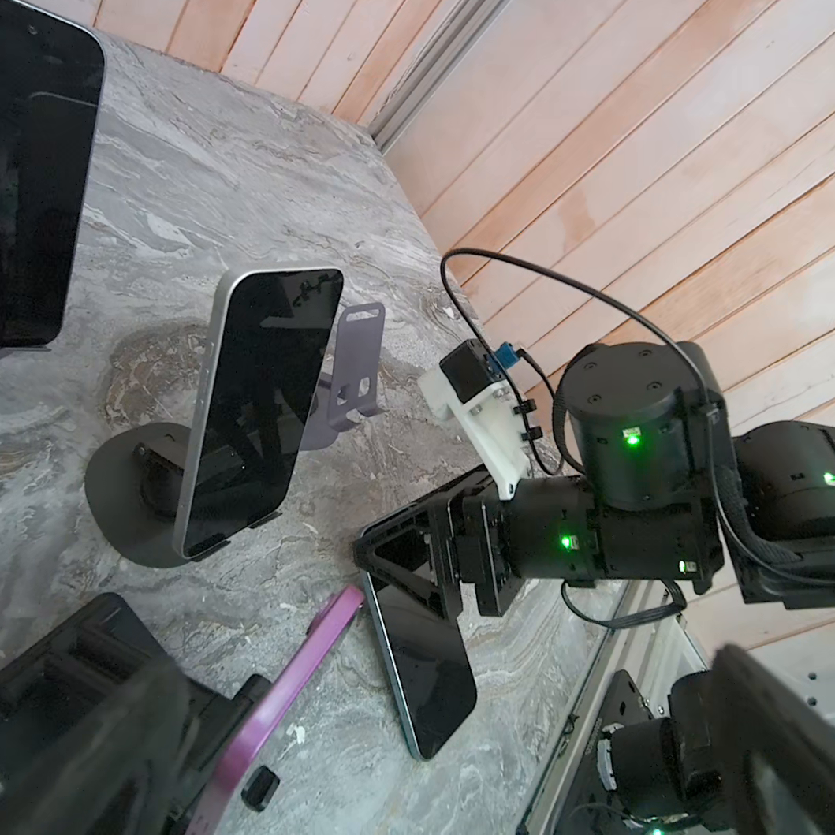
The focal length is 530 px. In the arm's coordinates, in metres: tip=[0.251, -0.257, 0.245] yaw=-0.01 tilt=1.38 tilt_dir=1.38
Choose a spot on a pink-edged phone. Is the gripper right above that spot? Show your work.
Pink-edged phone: pixel (300, 667)
Where the gripper would land: (225, 777)
Gap right in the picture ≈ 0.013 m
Gap up in the picture ≈ 0.027 m
Picture right, in the arm's axes = (cos(yaw), sin(yaw)) = (cos(-0.01), sin(-0.01)) = (1.000, -0.010)
Picture up, in the arm's axes = (-sin(yaw), cos(yaw)) = (0.010, 1.000)
Move = gap right × picture right + gap up × picture up = 0.013 × (1.000, -0.010) + 0.027 × (0.010, 1.000) = (0.013, 0.027) m
Target = tip + move = (0.251, -0.257) + (0.013, 0.027) = (0.264, -0.230) m
Length of the move = √(0.013² + 0.027²) = 0.030 m
Lined up (within 0.02 m)? 0.030 ≥ 0.02, so no
